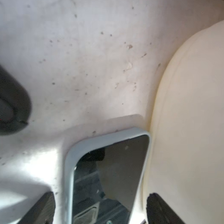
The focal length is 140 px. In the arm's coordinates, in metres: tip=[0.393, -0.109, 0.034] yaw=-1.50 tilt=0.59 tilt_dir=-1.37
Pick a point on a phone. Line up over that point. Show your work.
Phone: pixel (107, 181)
Going straight down, the gripper lands at: (93, 188)
Gap right in the picture ≈ 0.012 m
Gap up in the picture ≈ -0.001 m
Picture right, in the arm's axes = (cos(yaw), sin(yaw)) = (cos(-1.50), sin(-1.50)) = (0.071, -0.997)
Picture up, in the arm's axes = (-sin(yaw), cos(yaw)) = (0.997, 0.071)
Move = gap right × picture right + gap up × picture up = 0.012 × (0.071, -0.997) + (-0.001) × (0.997, 0.071) = (0.000, -0.012) m
Target = tip + move = (0.393, -0.109) + (0.000, -0.012) = (0.393, -0.121) m
Distance to move = √(0.000² + (-0.012)²) = 0.012 m
Lined up before moving (within 0.02 m)? 0.012 < 0.02, so yes
